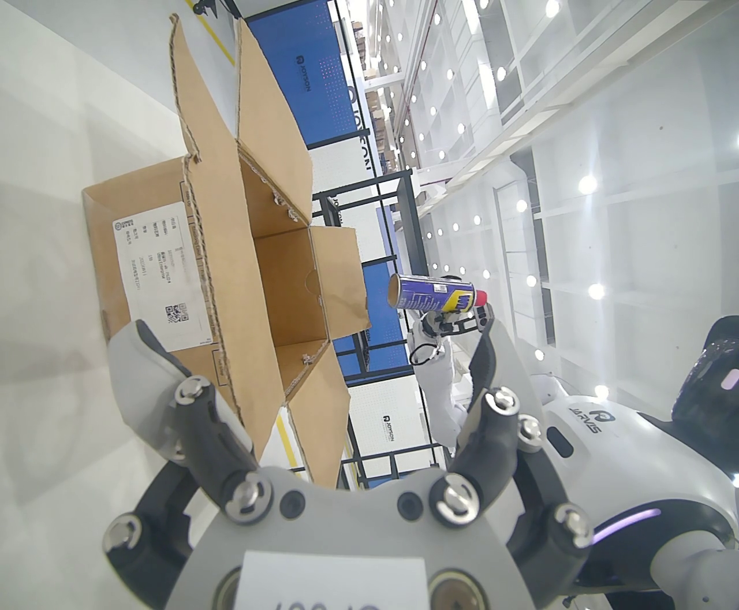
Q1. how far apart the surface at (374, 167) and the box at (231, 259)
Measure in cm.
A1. It's about 337.6 centimeters.

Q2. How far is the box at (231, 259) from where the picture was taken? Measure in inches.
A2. Roughly 5.8 inches from the viewpoint.

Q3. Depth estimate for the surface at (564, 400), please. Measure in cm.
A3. It's roughly 50.8 centimeters from the lens.

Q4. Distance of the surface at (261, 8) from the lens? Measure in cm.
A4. Approximately 273.1 centimeters.

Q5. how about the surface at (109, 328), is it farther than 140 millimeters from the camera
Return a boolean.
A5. true

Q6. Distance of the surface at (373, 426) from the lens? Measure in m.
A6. Around 3.600 meters.

